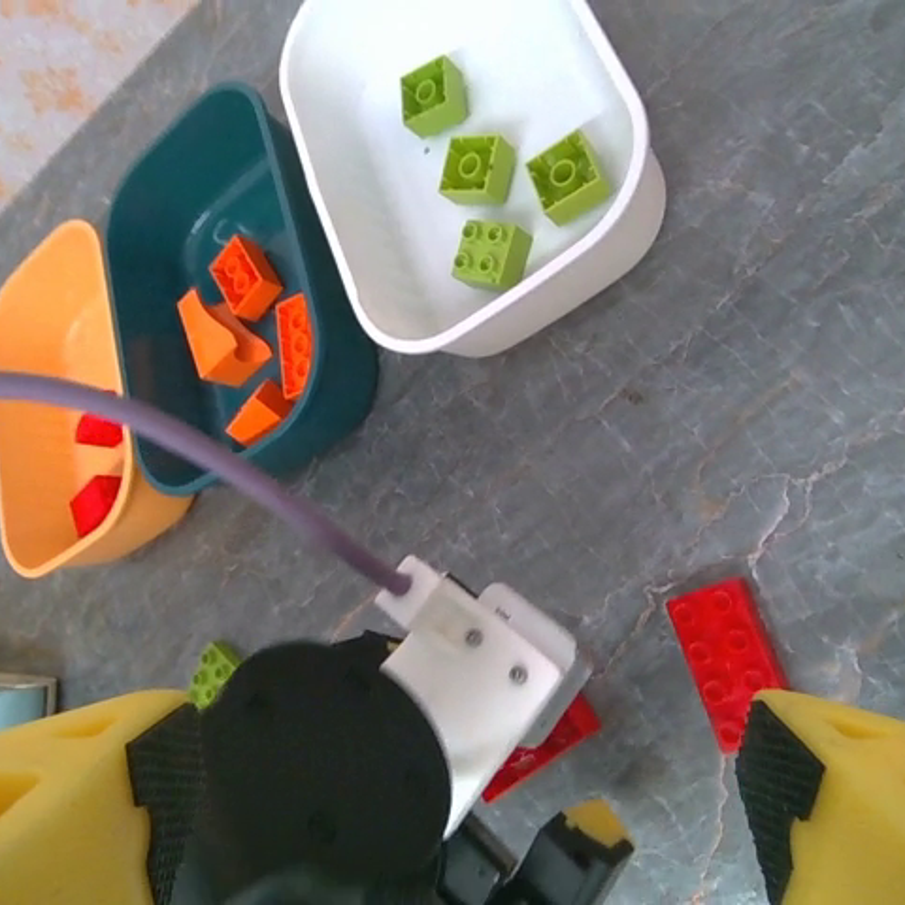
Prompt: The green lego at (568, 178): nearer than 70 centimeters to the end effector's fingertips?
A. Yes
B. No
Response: A

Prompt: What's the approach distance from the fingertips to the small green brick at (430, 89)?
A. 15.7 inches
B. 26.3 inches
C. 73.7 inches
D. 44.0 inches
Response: A

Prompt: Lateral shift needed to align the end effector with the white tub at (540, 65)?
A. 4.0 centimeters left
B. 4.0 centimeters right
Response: B

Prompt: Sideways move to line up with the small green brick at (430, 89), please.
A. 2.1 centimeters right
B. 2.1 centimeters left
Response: B

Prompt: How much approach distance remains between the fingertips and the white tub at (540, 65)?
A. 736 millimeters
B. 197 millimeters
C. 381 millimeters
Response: C

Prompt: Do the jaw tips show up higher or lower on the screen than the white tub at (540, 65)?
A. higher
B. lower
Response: B

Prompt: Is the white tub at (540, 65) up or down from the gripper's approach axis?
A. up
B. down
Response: A

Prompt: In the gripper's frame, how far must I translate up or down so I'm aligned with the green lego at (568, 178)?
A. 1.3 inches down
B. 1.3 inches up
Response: B

